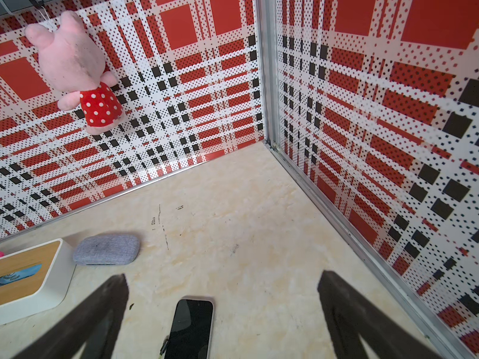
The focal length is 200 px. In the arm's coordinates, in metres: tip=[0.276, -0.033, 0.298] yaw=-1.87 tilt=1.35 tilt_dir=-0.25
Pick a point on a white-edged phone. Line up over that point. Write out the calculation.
White-edged phone: pixel (192, 326)
Where the gripper would land: below the picture
Gap right in the picture ≈ -0.115 m
Gap up in the picture ≈ 0.070 m
Picture right, in the arm's axes = (cos(yaw), sin(yaw)) = (cos(-1.87), sin(-1.87)) = (-0.295, -0.956)
Picture up, in the arm's axes = (-sin(yaw), cos(yaw)) = (0.956, -0.295)
Move = gap right × picture right + gap up × picture up = -0.115 × (-0.295, -0.956) + 0.070 × (0.956, -0.295) = (0.101, 0.089) m
New position = tip + move = (0.276, -0.033) + (0.101, 0.089) = (0.377, 0.056) m
Length of the move = √(0.101² + 0.089²) = 0.135 m
Already lined up (within 0.02 m)? 0.135 ≥ 0.02, so no
